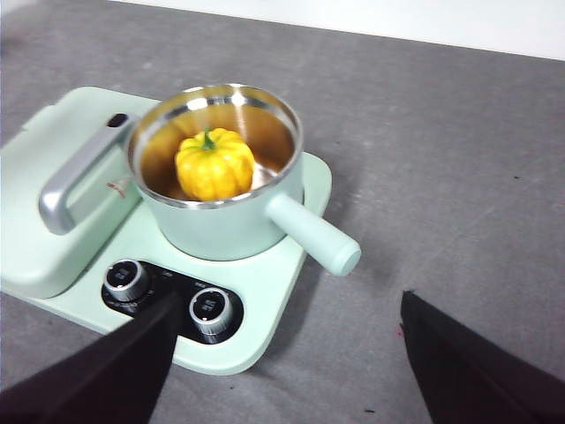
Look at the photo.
The z-distance from the camera to the counter at pixel column 459, row 177 is 501 millimetres.
The z-distance from the camera to the spot at pixel column 288, row 334 is 384 millimetres.
The z-distance from the camera to the pumpkin at pixel column 214, row 164 is 382 millimetres.
The z-distance from the camera to the spot at pixel column 25, row 322 is 403 millimetres.
